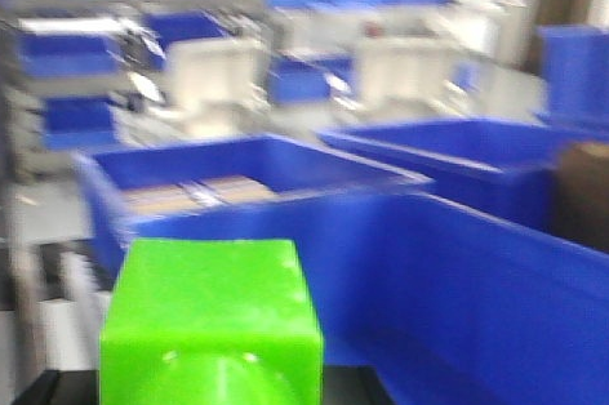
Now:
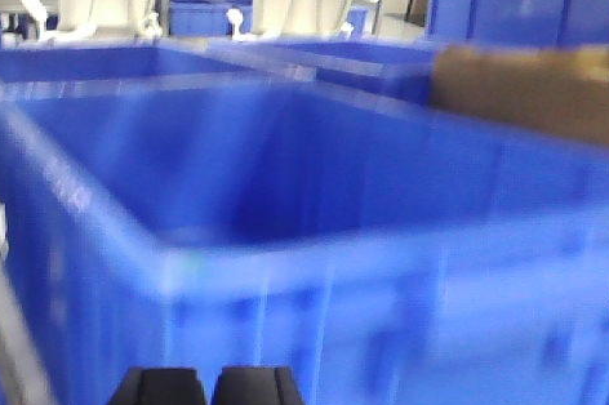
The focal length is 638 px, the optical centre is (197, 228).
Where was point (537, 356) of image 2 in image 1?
out of view
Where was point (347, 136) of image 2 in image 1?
[468, 248]
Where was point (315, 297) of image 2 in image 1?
out of view
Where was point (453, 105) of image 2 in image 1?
[581, 202]
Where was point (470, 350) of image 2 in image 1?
out of view
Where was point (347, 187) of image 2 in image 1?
[470, 300]
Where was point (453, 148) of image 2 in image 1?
[585, 276]
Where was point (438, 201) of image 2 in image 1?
[571, 328]
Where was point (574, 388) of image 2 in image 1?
out of view
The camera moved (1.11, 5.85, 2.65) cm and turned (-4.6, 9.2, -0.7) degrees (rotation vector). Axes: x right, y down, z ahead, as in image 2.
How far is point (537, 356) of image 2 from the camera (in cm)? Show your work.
In image 1: out of view, so can't triangulate
Depth by eye ~ 31.2 cm
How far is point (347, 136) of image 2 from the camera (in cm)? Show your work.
In image 1: (468, 248)
Lens distortion: small
Without the rotation = (468, 248) rotated by (4.6, -9.2, 0.7) degrees = (354, 199)
Disparity in y = 199 - 136 = 63 px
Pixels from centre = 199 - 228 = -29 px
Depth = (focal length * move down - pixels from centre * move ahead) / disparity = (638 * 5.85 - (-29) * 2.65) / 63 = (3732.3 - (-76.85)) / 63 = 3809.15 / 63 = 60.5 cm
